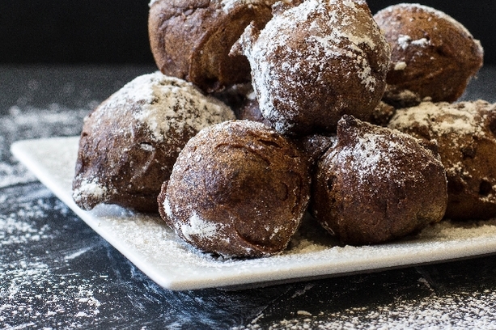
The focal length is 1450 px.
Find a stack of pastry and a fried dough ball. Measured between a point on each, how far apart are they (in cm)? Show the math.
Stack of pastry: pixel (303, 119), depth ≈ 49.3 cm
Fried dough ball: pixel (140, 141), depth ≈ 51.1 cm
Difference in the image plane ≈ 5.9 cm
Depth difference = 51.1 − 49.3 = 1.8 cm
Distance = √(difference in the image plane² + depth difference²) = √(5.9² + 1.8²) = 6.2 cm
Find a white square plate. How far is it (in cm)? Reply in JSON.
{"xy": [307, 239], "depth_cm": 50.2}
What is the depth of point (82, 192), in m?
0.514
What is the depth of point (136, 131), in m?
0.512
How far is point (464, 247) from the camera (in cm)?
48.0
